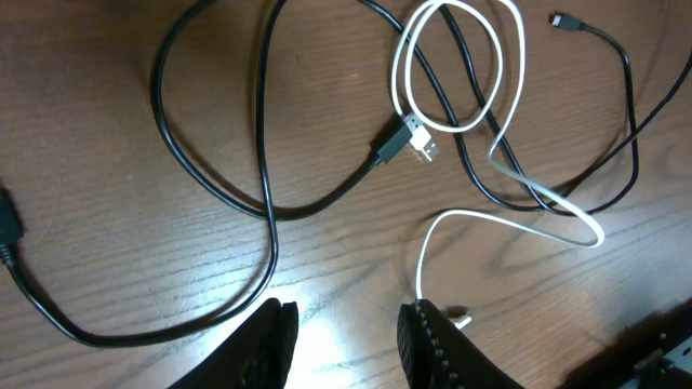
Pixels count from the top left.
Question: Measure the surface at x=276, y=333 to the surface at x=16, y=119, straight line. Measure in mm. Tell me briefly.
Answer: Straight line: 177 mm.

Question: Next: depth of the surface at x=16, y=119 minus depth of the surface at x=276, y=333. Measure in mm. Tell me briefly.
Answer: The surface at x=16, y=119 sits 82 mm further back.

Question: The surface at x=115, y=93 closer than the surface at x=338, y=238?
Answer: Yes

Question: Is the surface at x=451, y=217 set back farther from the camera than the surface at x=308, y=314?
Answer: Yes

Question: I need to know: is the surface at x=372, y=130 over 110 mm from the camera?
Answer: Yes

